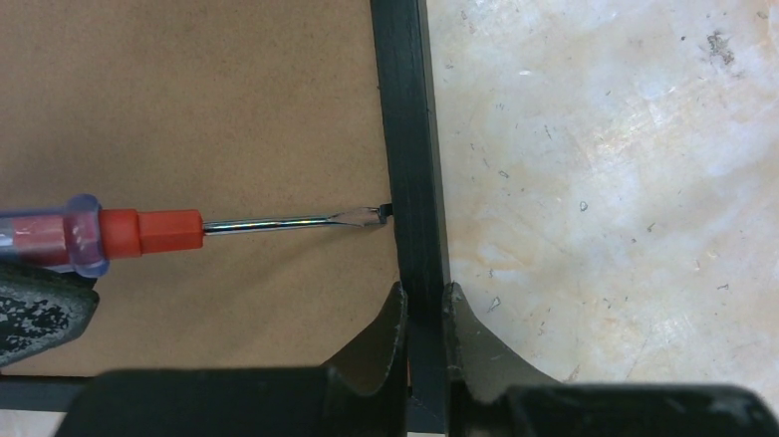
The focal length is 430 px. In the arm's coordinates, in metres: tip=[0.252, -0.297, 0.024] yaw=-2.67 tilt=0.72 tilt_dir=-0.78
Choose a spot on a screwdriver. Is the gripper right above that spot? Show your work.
Screwdriver: pixel (66, 239)
Where the gripper would land: (432, 291)
Gap right in the picture ≈ -0.076 m
Gap up in the picture ≈ 0.027 m
Picture right, in the arm's axes = (cos(yaw), sin(yaw)) = (cos(-2.67), sin(-2.67)) = (-0.891, -0.454)
Picture up, in the arm's axes = (-sin(yaw), cos(yaw)) = (0.454, -0.891)
Move = gap right * picture right + gap up * picture up = -0.076 * (-0.891, -0.454) + 0.027 * (0.454, -0.891) = (0.080, 0.010) m
New position = tip + move = (0.252, -0.297) + (0.080, 0.010) = (0.332, -0.287) m
Distance to move = sqrt(0.080^2 + 0.010^2) = 0.081 m
Lined up (within 0.02 m)? 0.081 >= 0.02, so no
